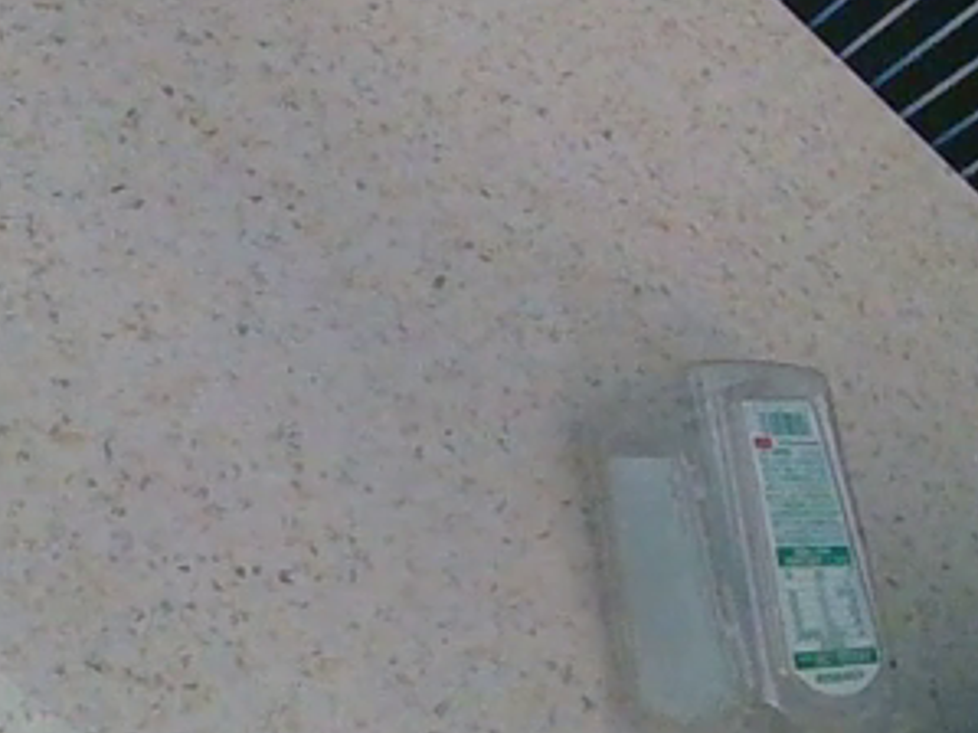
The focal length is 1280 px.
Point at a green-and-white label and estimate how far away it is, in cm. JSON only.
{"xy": [829, 639], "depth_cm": 32.1}
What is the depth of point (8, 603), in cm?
29.3
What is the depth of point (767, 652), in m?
0.313
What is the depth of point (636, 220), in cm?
43.9
